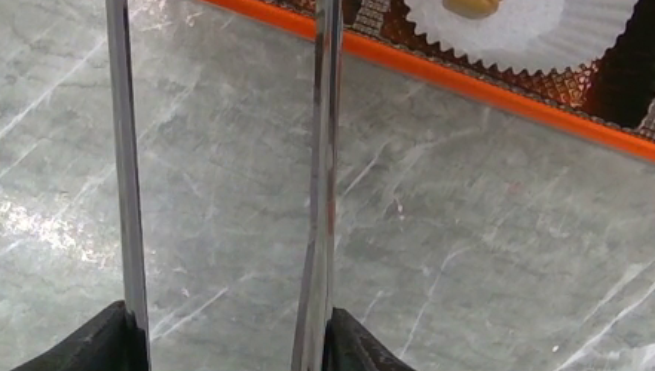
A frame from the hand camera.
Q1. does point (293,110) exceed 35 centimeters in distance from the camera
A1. no

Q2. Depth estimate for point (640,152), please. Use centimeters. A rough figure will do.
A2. 23 centimeters

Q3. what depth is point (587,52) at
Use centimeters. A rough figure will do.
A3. 24 centimeters

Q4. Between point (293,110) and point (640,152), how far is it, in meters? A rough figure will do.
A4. 0.12 meters

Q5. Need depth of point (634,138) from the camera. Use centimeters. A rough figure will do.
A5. 22 centimeters

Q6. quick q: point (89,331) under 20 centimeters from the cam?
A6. yes

